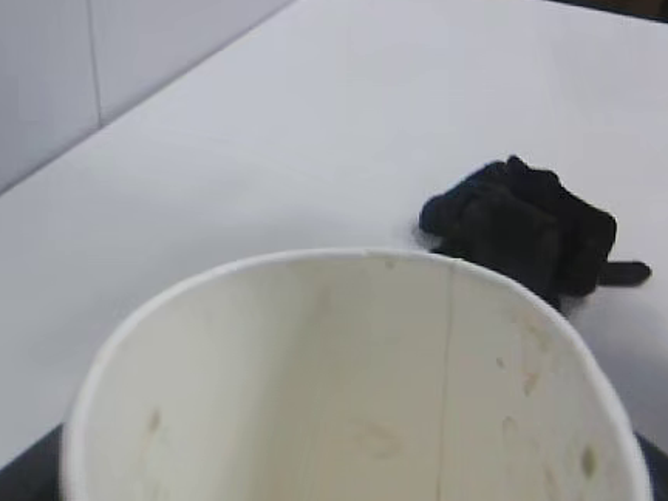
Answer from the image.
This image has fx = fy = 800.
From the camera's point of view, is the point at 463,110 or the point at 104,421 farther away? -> The point at 463,110.
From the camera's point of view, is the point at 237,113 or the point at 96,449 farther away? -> The point at 237,113.
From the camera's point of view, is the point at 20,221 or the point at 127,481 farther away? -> The point at 20,221.
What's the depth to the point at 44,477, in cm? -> 9.6 centimeters.
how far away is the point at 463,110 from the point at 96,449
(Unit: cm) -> 39.6 centimeters.
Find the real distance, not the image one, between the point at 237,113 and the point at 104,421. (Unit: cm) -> 38.1 centimeters.
